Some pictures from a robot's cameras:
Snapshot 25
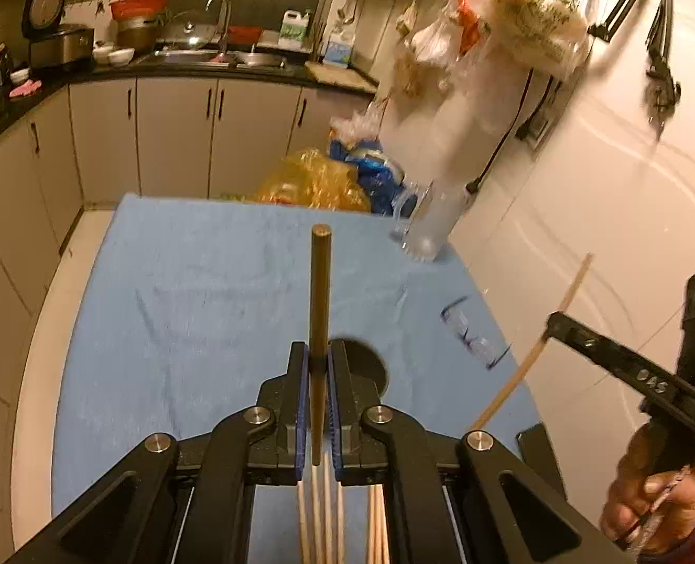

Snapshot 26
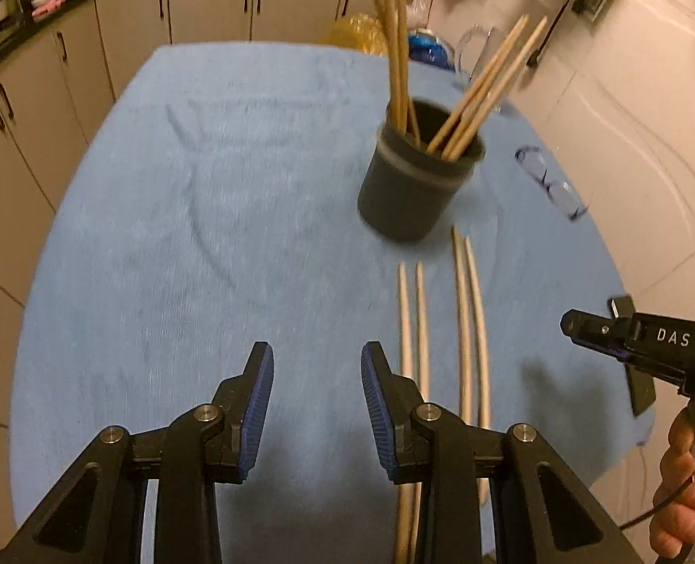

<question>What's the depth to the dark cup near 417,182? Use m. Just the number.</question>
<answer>0.211</answer>
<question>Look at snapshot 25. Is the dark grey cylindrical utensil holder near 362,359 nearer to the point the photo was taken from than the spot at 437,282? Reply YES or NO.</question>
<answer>YES</answer>
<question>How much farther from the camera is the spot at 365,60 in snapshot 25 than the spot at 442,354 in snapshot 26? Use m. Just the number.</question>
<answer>1.085</answer>
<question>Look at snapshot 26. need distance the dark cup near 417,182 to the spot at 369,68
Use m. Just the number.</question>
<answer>0.365</answer>
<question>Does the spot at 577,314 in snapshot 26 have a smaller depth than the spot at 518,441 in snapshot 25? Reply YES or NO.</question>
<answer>YES</answer>
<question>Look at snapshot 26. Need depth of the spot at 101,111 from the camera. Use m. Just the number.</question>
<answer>1.006</answer>
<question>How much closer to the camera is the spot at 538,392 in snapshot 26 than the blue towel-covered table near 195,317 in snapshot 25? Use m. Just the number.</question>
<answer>0.154</answer>
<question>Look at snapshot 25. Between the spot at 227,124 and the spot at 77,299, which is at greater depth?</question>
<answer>spot at 227,124</answer>
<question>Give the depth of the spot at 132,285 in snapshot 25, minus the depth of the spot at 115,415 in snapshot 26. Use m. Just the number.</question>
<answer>0.227</answer>
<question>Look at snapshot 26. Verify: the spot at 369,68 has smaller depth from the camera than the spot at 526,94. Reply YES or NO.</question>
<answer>YES</answer>
